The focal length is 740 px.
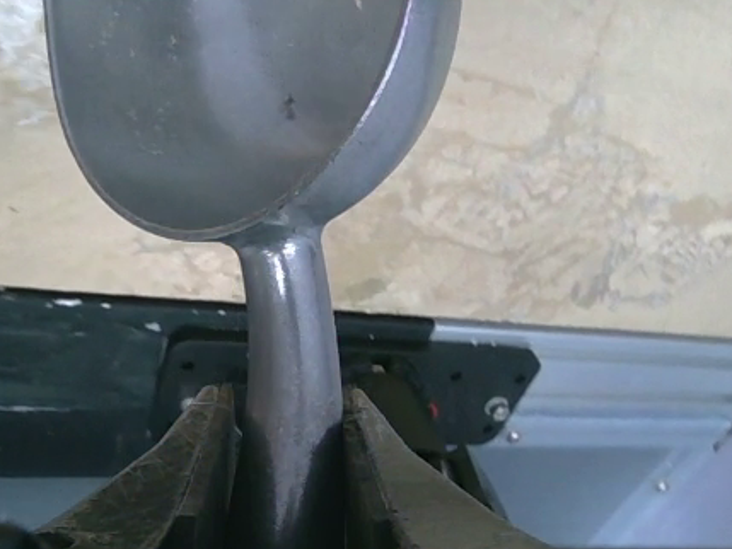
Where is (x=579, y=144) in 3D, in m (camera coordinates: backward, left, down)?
(-0.333, -0.091, -0.056)

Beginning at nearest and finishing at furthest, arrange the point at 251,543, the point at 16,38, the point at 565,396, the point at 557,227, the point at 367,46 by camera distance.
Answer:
the point at 251,543
the point at 367,46
the point at 16,38
the point at 557,227
the point at 565,396

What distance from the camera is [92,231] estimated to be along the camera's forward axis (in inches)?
11.18

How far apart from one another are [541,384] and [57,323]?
26.6cm

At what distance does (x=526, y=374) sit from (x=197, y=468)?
0.331 metres

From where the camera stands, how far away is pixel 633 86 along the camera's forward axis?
32.3cm

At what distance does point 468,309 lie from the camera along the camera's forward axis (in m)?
0.378

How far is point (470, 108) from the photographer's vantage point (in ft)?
0.996

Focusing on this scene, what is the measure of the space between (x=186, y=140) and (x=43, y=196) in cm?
15.2

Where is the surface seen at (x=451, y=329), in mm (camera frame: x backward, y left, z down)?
(-382, -42, 29)

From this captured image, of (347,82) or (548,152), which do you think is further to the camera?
(548,152)

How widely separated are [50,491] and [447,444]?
0.700 ft

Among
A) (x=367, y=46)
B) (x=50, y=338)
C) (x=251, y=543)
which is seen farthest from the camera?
(x=50, y=338)

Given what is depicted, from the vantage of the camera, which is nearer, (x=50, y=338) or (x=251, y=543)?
(x=251, y=543)

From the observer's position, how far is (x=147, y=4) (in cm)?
14.7

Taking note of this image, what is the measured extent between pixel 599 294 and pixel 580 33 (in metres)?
0.151

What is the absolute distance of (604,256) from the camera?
0.384 m

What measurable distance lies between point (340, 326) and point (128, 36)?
22.3 cm

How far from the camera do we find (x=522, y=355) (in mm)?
403

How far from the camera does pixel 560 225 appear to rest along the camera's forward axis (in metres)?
0.361

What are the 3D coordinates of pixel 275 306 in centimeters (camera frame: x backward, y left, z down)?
(-12.0, 1.5, 0.5)

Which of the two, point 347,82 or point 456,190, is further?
point 456,190

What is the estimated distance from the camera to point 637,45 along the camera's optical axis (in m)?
0.310
